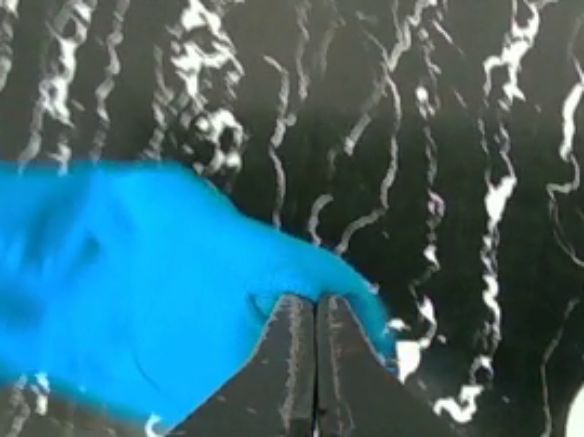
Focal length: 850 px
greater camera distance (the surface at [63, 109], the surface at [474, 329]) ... The surface at [63, 109]
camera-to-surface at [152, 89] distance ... 0.59m
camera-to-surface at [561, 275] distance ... 0.49m
